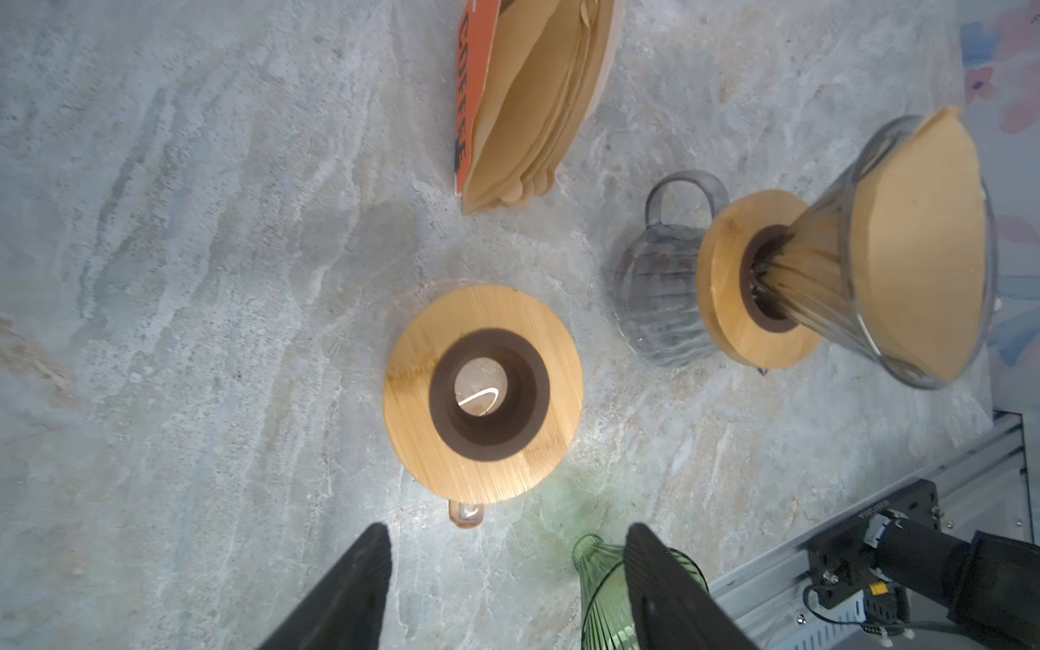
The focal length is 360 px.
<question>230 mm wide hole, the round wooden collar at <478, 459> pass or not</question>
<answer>yes</answer>
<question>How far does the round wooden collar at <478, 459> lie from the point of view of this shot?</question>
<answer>176 mm</answer>
